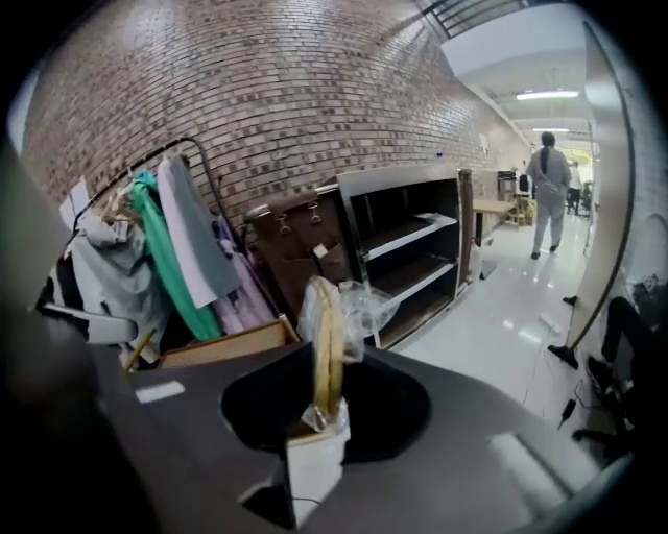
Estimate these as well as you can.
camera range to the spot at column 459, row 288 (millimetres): 1066
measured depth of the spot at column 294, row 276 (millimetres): 518
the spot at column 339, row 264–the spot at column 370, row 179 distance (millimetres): 314
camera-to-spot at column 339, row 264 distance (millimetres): 539
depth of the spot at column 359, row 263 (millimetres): 581
